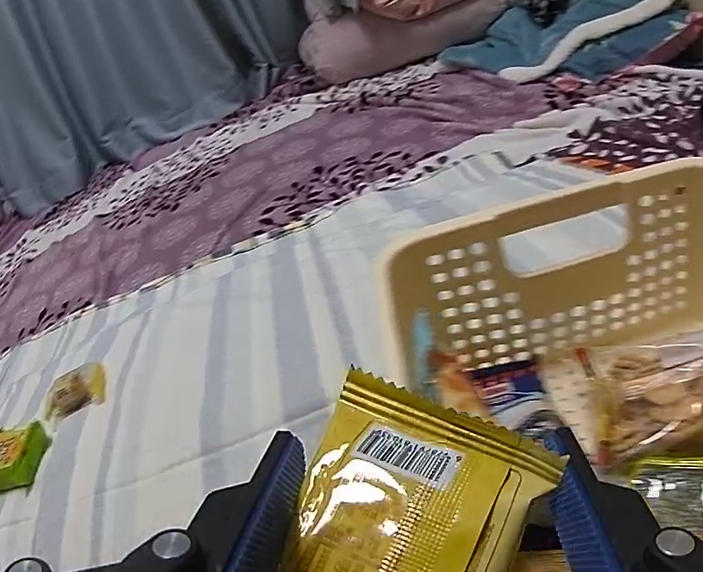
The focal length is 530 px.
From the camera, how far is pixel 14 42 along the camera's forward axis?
47.23 inches

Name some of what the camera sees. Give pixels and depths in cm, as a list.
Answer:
- gold packet (390, 563): 9.1 cm

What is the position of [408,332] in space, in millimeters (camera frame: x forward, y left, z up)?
(216, -23, -19)

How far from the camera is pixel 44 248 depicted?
3.731 ft

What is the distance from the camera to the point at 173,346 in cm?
47.2

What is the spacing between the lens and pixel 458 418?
0.351 feet

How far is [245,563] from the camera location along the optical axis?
0.255 feet

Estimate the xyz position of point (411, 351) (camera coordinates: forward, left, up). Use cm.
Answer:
(19.7, -2.2, -2.5)

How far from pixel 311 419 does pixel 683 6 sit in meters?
1.160

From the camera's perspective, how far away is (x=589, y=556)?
0.243ft

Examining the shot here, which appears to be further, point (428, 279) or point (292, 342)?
point (292, 342)

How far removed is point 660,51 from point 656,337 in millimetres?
923

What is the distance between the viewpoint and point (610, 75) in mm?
898

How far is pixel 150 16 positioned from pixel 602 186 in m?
1.471

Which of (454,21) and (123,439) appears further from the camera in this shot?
(454,21)

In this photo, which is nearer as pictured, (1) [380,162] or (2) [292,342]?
(2) [292,342]

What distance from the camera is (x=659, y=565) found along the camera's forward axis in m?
0.062

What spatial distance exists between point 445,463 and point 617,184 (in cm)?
19.5
